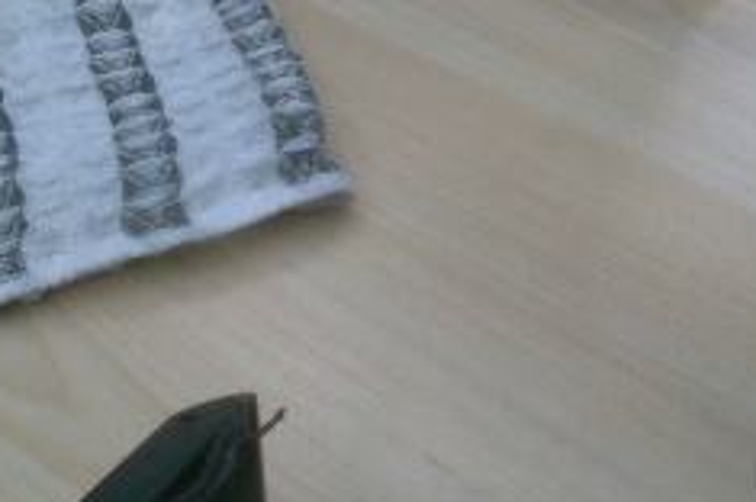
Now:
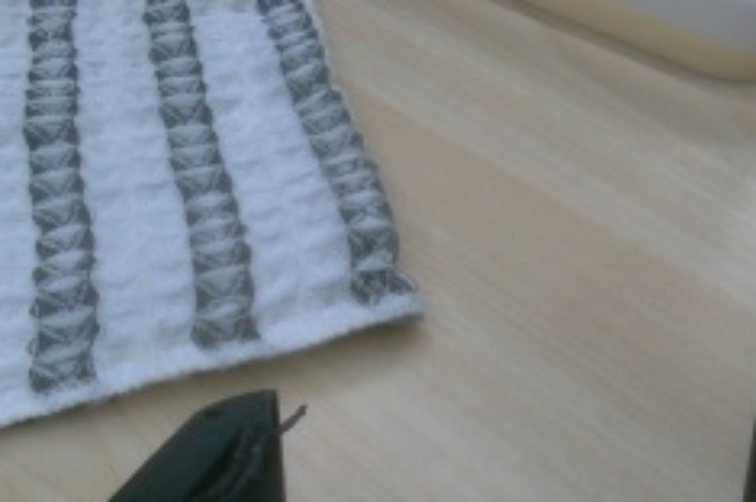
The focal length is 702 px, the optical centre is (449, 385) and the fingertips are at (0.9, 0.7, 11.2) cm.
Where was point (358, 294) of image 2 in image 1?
[286, 175]
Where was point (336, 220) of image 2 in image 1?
[259, 105]
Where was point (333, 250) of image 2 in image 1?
[258, 134]
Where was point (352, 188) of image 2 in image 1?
[275, 75]
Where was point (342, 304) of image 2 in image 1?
[271, 185]
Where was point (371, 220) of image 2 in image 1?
[295, 103]
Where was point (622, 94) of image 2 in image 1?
out of view
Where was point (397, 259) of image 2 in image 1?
[323, 140]
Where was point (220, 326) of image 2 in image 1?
[149, 215]
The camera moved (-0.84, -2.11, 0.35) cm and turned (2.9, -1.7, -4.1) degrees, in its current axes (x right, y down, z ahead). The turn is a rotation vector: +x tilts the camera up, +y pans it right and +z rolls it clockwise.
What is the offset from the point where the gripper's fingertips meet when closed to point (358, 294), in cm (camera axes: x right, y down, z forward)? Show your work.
Same point in image 1: (286, 175)
Lens distortion: small
With the camera's turn undone = (286, 175) rotated by (-2.9, 1.7, 4.1) degrees = (324, 204)
Parallax in y = 204 - 294 = -90 px
Pixels from centre = 204 - 385 = -181 px
Depth = (focal length * move down - pixels from centre * move ahead) / parallax = (702 * (-2.11) - (-181) * 0.35) / (-90) = (-1481.22 - (-63.35)) / (-90) = -1417.87 / (-90) = 15.8 cm
Right of the camera = (x - centre x) * depth / focal length = (358 - 449) * 15.8 / 702 = -2.0 cm
Down from the camera = (y - centre y) * depth / focal length = (294 - 385) * 15.8 / 702 = -2.0 cm
Offset = (right, down, depth) - fingertips = (-2.0, -2.0, 15.8) - (0.9, 0.7, 11.2) = (-2.9, -2.7, 4.6) cm
Between the fingers? no
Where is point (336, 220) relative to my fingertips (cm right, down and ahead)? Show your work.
Same point in image 1: (259, 105)
Lens distortion: small
With the camera's turn undone = (259, 105) rotated by (-2.9, 1.7, 4.1) degrees = (303, 135)
Parallax in y = 135 - 220 = -85 px
Pixels from centre = 135 - 385 = -250 px
Depth = (focal length * move down - pixels from centre * move ahead) / parallax = (702 * (-2.11) - (-250) * 0.35) / (-85) = (-1481.22 - (-87.5)) / (-85) = -1393.72 / (-85) = 16.4 cm
Right of the camera = (x - centre x) * depth / focal length = (336 - 449) * 16.4 / 702 = -2.6 cm
Down from the camera = (y - centre y) * depth / focal length = (220 - 385) * 16.4 / 702 = -3.9 cm
Offset = (right, down, depth) - fingertips = (-2.6, -3.9, 16.4) - (0.9, 0.7, 11.2) = (-3.5, -4.6, 5.2) cm
Between the fingers? no
